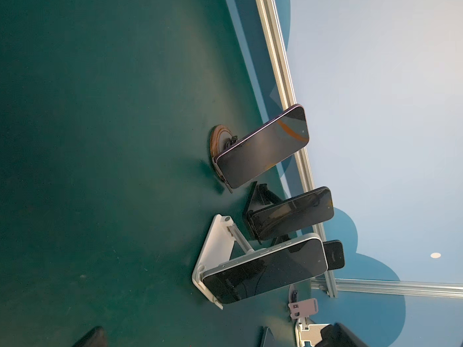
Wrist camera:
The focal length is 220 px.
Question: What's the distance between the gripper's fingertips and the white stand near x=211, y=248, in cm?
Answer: 20.7 centimeters.

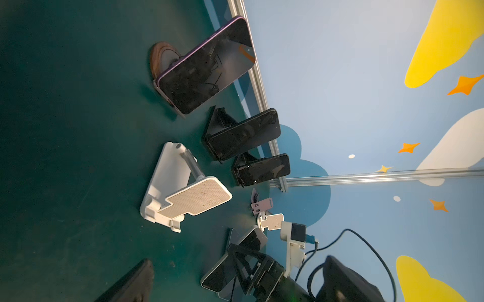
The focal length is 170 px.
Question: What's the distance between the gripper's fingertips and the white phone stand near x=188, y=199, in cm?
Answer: 13.1 centimeters.

